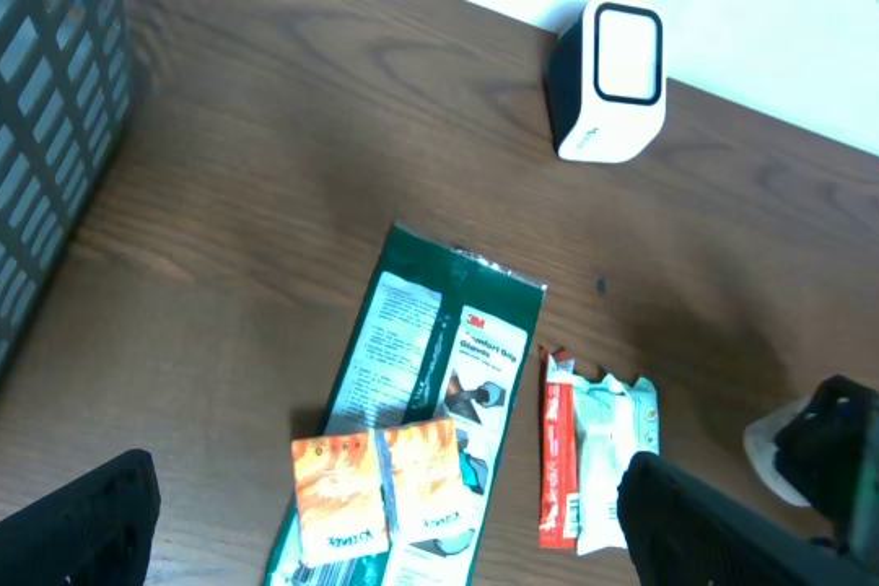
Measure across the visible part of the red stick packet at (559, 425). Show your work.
Actual span ≈ 14.8 cm
Edges: (559, 352), (559, 547)
Apparent span = 547 - 352 = 195 px
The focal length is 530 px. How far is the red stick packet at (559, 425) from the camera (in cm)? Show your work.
Distance = focal length · actual span / apparent span = 530 · 14.8 / 195 = 40.2 cm
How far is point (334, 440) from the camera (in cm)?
34.2
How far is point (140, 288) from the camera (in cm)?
37.2
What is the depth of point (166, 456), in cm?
34.7
